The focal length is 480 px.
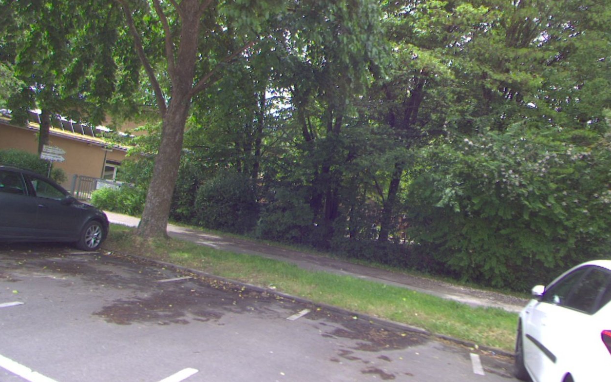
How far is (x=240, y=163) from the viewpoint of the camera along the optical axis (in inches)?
997

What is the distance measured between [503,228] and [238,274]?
717 cm

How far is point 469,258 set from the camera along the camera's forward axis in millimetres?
12909

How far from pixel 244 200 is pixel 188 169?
3130mm

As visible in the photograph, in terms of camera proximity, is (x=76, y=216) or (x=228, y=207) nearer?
(x=76, y=216)

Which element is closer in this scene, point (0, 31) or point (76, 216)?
point (76, 216)

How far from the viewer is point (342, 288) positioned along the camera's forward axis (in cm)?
879

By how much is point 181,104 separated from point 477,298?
26.4 ft

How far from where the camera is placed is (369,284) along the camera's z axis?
31.1ft

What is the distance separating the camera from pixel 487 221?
41.7 feet

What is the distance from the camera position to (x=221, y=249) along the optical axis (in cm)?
1224

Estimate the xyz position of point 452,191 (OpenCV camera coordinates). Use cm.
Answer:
(398, 1, 1268)

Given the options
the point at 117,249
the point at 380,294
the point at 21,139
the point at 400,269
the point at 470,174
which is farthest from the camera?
the point at 21,139

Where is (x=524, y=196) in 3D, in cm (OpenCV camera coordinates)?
(529, 12, 1128)

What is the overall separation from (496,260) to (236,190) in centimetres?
996

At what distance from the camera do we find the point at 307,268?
37.0 feet

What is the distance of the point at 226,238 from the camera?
1608cm

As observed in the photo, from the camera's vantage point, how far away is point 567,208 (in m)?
11.3

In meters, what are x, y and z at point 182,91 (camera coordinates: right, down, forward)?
(-2.84, -2.22, 11.54)

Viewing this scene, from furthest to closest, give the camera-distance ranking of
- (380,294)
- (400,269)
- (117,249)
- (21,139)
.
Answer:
1. (21,139)
2. (400,269)
3. (117,249)
4. (380,294)

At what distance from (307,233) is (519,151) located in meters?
8.28

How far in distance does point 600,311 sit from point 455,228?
10.3m

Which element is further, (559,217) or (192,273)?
(559,217)
